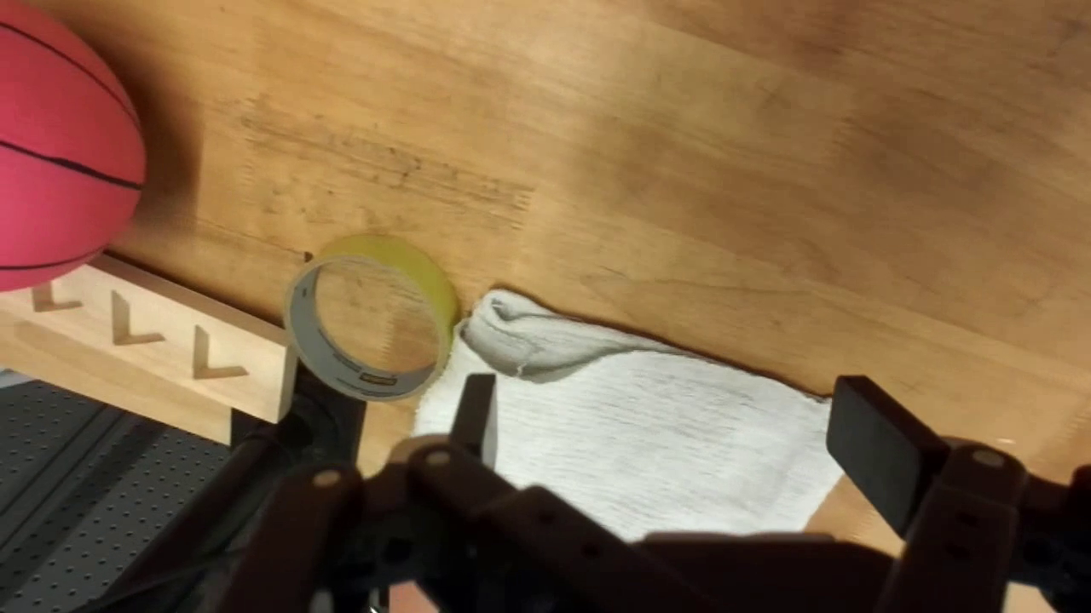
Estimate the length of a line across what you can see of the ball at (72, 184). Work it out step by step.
Real size ≈ 9.0 cm
Edge pixels: (72, 33), (72, 268)
Size in pixels = 268 - 33 = 235 px
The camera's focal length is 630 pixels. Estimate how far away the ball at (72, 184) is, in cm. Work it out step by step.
Distance = focal length * real size / size in pixels = 630 * 9.0 / 235 = 24.1 cm
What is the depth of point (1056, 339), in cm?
26.1
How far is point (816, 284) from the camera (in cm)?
26.9
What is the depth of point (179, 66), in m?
0.275
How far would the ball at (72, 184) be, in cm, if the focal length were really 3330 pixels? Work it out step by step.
Distance = focal length * real size / size in pixels = 3330 * 9.0 / 235 = 127.5 cm
